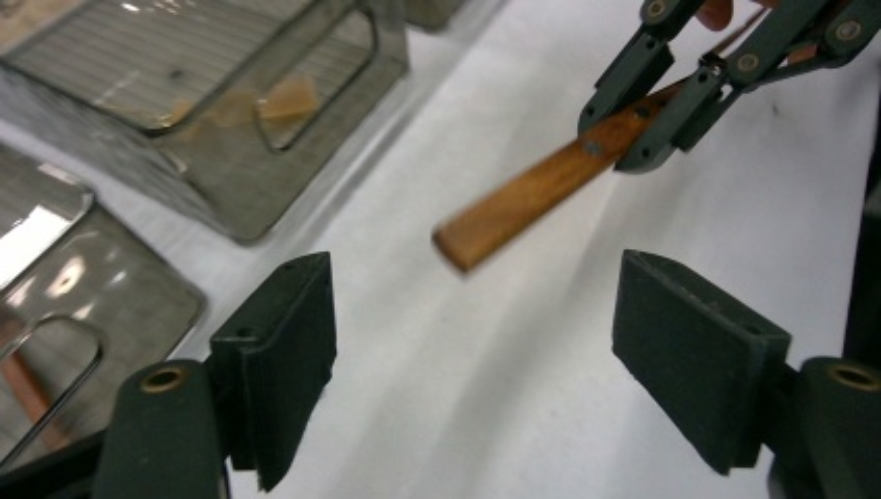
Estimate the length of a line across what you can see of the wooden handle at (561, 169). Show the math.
Real size ≈ 1.4 cm
Endpoints: (550, 154), (576, 190)
Size in pixels = √((576 − 550)² + (190 − 154)²) = 44 px
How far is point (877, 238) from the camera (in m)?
0.210
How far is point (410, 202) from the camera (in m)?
0.224
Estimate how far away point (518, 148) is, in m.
0.239
